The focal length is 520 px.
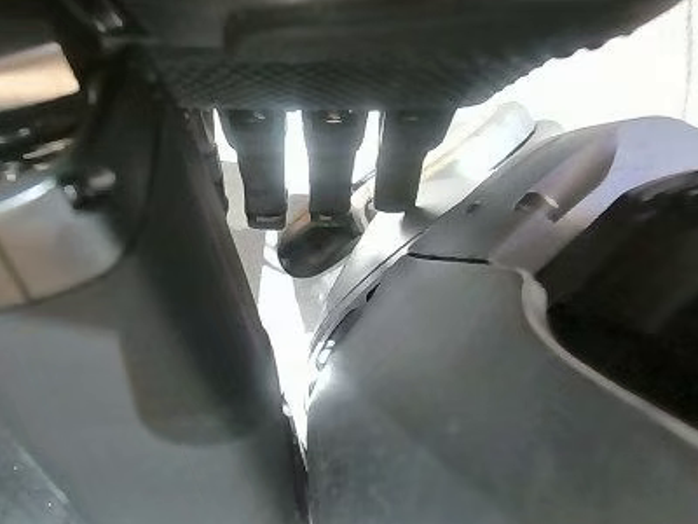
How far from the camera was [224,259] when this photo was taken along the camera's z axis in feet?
0.22

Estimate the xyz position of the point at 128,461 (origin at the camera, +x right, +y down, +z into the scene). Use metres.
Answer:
(-0.029, 0.026, 0.064)

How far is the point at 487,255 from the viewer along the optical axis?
11.5 centimetres

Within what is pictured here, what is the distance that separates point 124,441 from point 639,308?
77mm

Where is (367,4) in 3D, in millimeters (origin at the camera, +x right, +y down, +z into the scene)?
(2, -26, 59)

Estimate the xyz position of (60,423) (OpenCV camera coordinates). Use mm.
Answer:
(-35, 20, 59)

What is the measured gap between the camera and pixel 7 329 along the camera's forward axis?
2.09 inches

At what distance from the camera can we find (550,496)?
0.210 feet

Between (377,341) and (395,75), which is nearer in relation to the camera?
(395,75)

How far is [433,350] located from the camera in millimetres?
96

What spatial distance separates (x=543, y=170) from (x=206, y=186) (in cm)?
9.1

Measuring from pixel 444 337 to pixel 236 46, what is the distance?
60mm

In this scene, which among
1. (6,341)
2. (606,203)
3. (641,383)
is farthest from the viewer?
(606,203)

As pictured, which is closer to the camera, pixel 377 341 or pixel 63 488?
pixel 63 488

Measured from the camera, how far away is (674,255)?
0.284 ft

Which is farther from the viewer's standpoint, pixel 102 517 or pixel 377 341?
pixel 377 341

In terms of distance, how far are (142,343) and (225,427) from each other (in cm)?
1.8

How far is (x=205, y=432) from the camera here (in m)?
0.07

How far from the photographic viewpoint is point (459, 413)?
0.263ft

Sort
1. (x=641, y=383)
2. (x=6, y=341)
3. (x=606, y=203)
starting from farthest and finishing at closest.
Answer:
1. (x=606, y=203)
2. (x=641, y=383)
3. (x=6, y=341)

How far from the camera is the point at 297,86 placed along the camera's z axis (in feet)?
0.25

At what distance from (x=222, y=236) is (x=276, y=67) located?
0.02 meters
